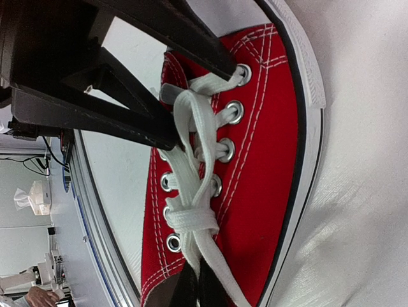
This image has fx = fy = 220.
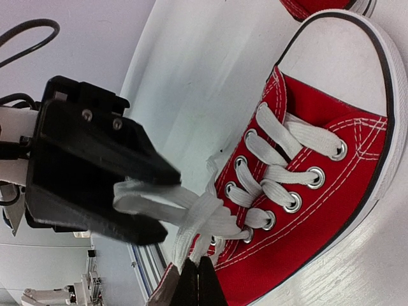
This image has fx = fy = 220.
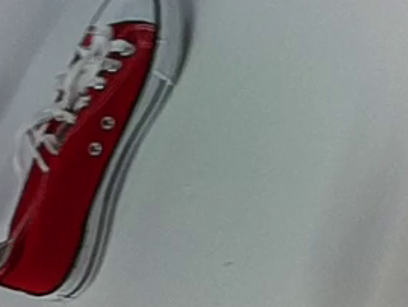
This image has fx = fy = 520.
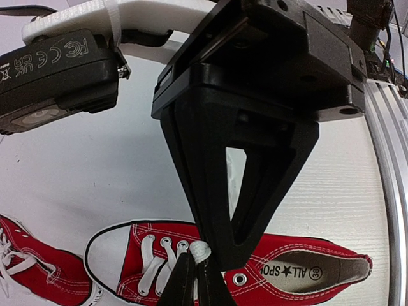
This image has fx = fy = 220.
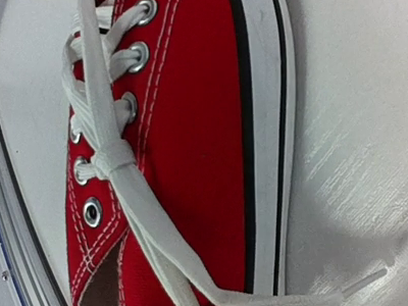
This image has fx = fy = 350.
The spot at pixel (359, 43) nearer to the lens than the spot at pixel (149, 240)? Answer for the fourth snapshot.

nope

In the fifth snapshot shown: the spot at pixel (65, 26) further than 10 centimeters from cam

yep

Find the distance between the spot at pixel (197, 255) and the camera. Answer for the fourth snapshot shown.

8.5 centimeters

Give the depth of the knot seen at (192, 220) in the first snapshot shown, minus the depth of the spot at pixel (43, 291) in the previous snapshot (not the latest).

-7.3 centimeters

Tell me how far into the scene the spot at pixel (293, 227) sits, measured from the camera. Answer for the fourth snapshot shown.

20.2 centimeters

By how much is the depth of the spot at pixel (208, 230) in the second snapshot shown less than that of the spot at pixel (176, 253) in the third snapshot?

23.3 centimeters

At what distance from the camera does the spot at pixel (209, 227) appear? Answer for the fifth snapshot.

9.6 centimeters

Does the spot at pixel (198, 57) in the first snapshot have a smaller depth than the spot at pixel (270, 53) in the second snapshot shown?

yep

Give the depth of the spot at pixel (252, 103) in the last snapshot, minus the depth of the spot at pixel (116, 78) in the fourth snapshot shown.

3.7 centimeters

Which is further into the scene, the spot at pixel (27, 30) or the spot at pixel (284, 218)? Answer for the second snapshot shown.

the spot at pixel (27, 30)

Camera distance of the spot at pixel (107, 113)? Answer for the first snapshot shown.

8.1 centimeters

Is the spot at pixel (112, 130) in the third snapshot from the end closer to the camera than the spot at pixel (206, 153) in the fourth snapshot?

nope

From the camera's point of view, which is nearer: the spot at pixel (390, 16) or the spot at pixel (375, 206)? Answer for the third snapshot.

the spot at pixel (375, 206)

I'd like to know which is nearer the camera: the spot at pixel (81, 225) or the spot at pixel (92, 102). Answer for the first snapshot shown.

the spot at pixel (92, 102)

